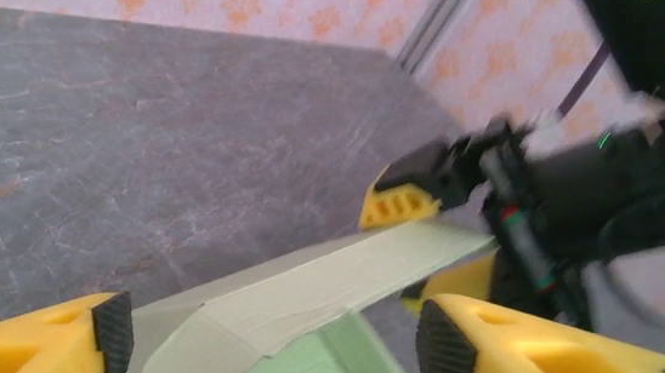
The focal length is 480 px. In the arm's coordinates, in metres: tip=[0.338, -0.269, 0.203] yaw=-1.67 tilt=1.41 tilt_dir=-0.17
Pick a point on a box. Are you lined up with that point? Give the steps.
Box: pixel (301, 321)
Spot straight below the gripper: below the picture
Offset right in the picture ≈ 0.034 m
Offset up in the picture ≈ 0.044 m
Picture right, in the arm's axes = (cos(yaw), sin(yaw)) = (cos(-1.67), sin(-1.67)) = (-0.099, -0.995)
Picture up, in the arm's axes = (-sin(yaw), cos(yaw)) = (0.995, -0.099)
Move = offset right * picture right + offset up * picture up = 0.034 * (-0.099, -0.995) + 0.044 * (0.995, -0.099) = (0.040, -0.038) m
Goal = tip + move = (0.338, -0.269) + (0.040, -0.038) = (0.378, -0.307) m
Length of the move = sqrt(0.040^2 + (-0.038)^2) = 0.055 m
Lined up (within 0.02 m)? 0.055 >= 0.02, so no
